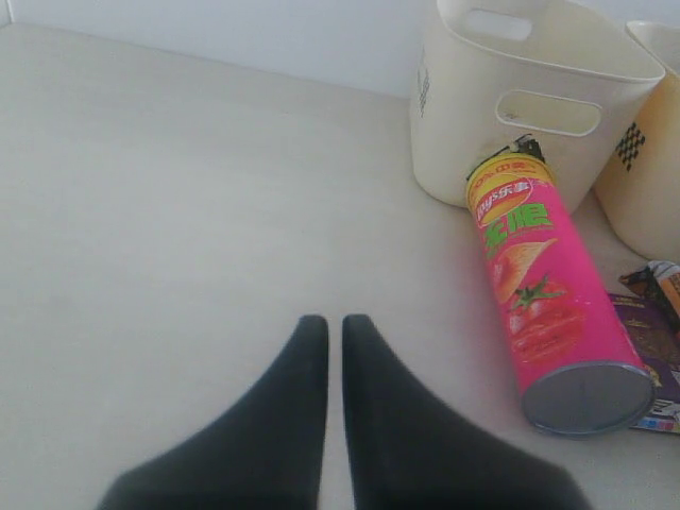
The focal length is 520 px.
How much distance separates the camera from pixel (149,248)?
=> about 37.3cm
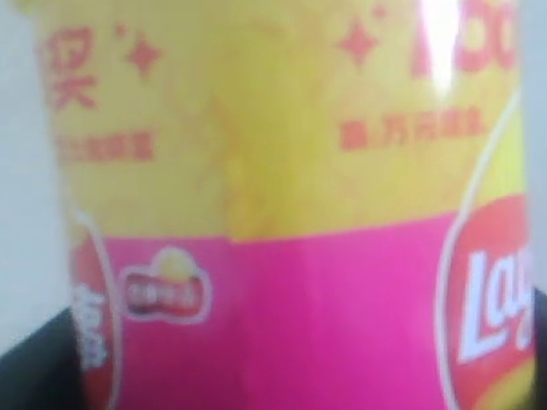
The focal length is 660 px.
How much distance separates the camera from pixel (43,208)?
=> about 18.3cm
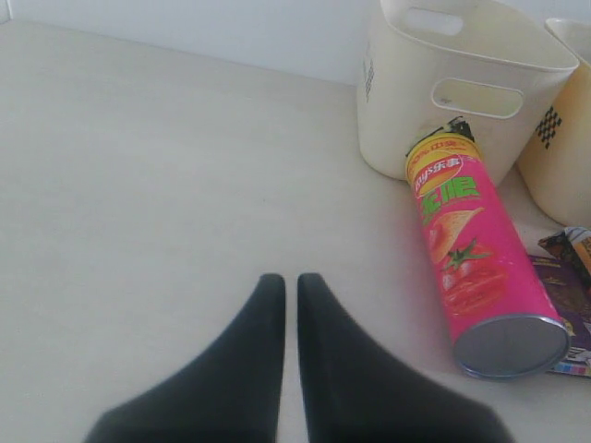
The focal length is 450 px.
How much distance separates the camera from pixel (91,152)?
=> about 43.0cm
